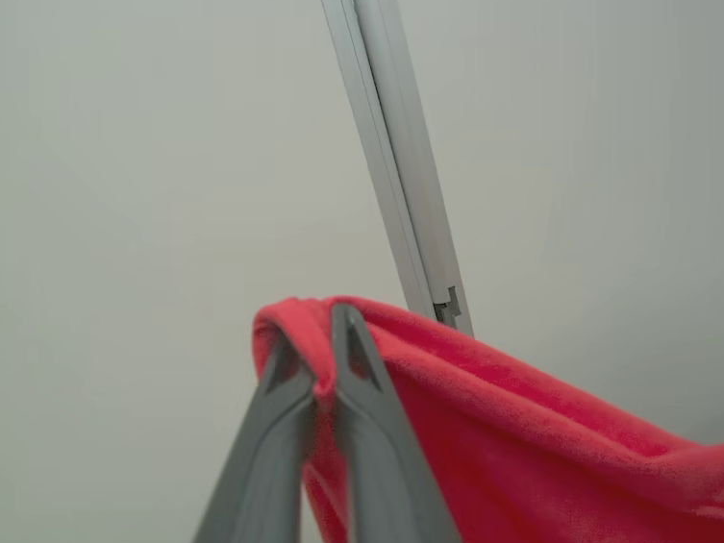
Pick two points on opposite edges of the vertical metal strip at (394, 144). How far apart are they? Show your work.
Actual size ≈ 6.6 cm
Endpoints: (364, 153), (429, 135)
Size in pixels = √((429 − 364)² + (153 − 135)²) = 67 px
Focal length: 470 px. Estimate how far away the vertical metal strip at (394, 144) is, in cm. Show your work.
Distance = focal length × actual size ÷ size in pixels = 470 × 6.6 ÷ 67 = 46.3 cm
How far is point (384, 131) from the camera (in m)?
0.43
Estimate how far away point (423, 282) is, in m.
0.47
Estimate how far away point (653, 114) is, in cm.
49.9
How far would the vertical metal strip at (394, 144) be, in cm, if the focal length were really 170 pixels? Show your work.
Distance = focal length × actual size ÷ size in pixels = 170 × 6.6 ÷ 67 = 16.7 cm
